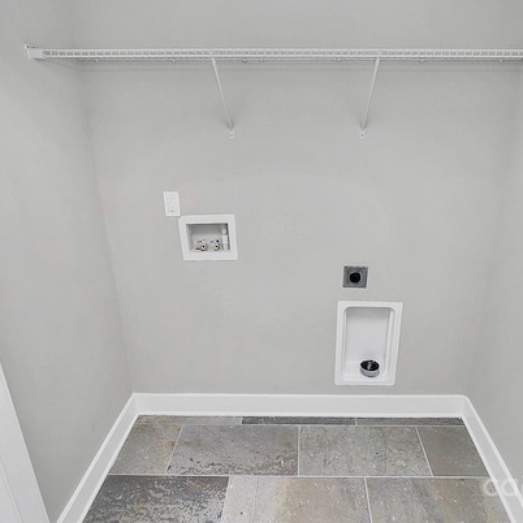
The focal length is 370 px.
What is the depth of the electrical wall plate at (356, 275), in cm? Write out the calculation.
Endpoints: (343, 277), (367, 277)
Real size ≈ 12.2 cm
Size in pixels = 367 - 343 = 24 px
Distance from the camera = focal length * real size / size in pixels = 370 * 12.2 / 24 = 188.1 cm
